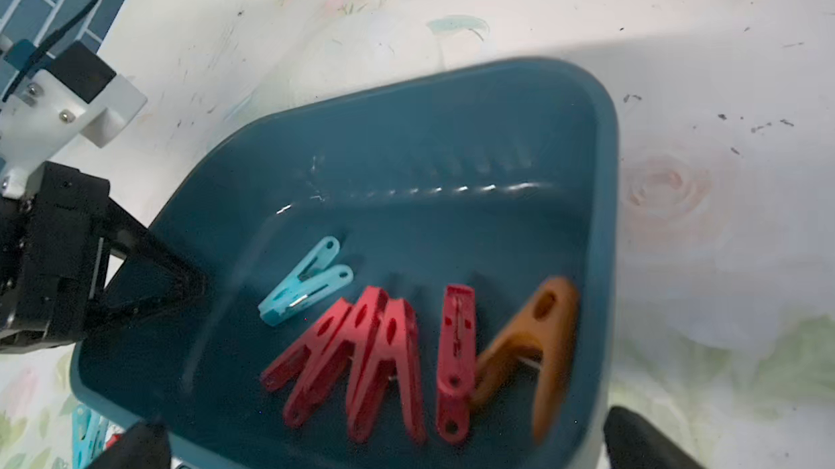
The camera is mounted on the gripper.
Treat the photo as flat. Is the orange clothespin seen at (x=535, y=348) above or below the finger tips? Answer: Above.
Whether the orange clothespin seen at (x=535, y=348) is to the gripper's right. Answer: Yes.
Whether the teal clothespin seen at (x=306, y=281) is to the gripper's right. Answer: No.
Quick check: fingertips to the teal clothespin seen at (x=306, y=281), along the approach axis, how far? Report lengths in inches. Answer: 6 inches.
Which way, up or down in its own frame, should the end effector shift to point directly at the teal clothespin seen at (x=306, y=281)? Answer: Down.
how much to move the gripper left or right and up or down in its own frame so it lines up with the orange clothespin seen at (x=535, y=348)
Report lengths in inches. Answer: 2 inches right, 2 inches down.
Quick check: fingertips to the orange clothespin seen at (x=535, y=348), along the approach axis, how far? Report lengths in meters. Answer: 0.07 meters.
